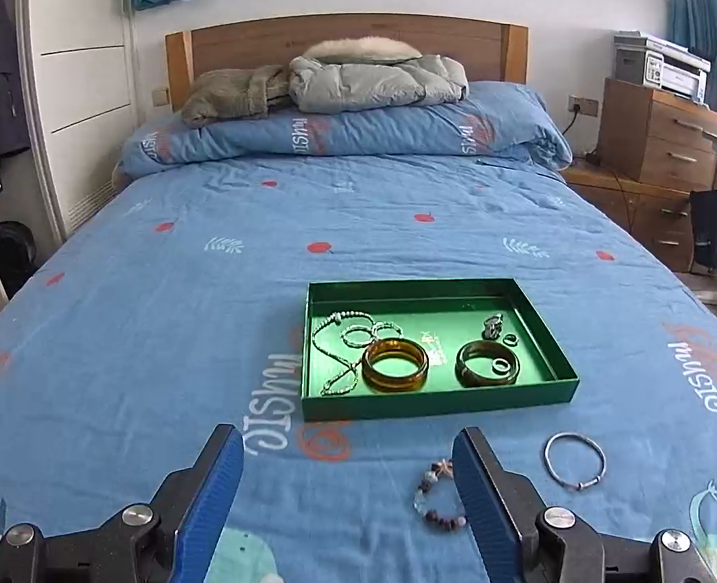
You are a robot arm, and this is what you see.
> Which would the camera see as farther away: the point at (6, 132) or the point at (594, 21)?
the point at (594, 21)
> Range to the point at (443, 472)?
about 0.346 m
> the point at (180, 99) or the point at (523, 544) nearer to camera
the point at (523, 544)
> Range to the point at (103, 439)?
about 0.378 m
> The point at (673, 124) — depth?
about 1.331 m
